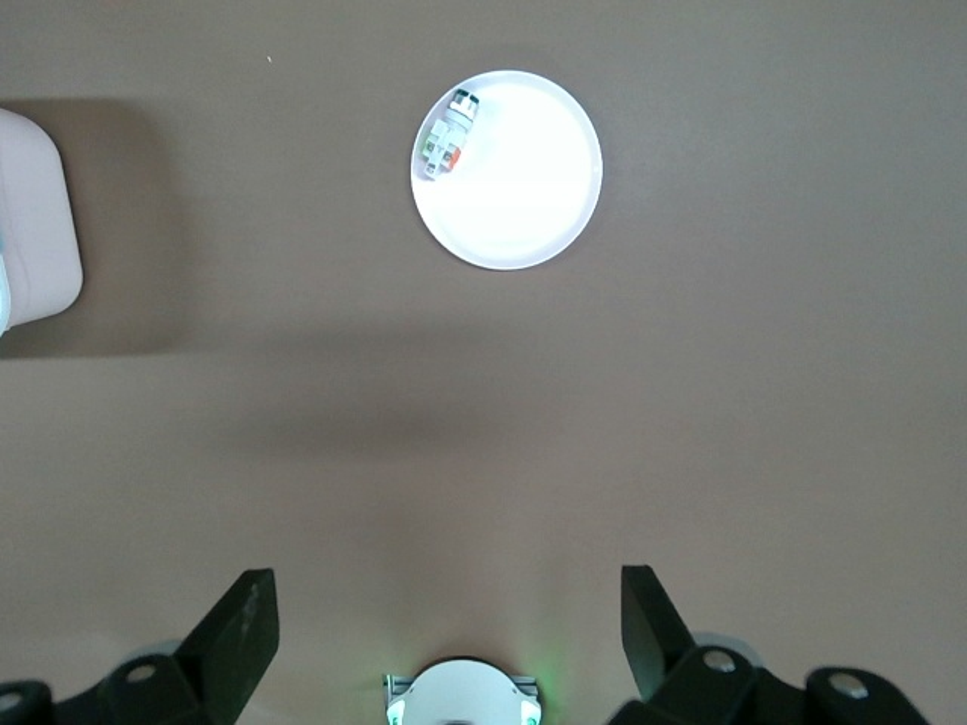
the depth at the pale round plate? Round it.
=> 58 centimeters
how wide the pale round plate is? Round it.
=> 18 centimeters
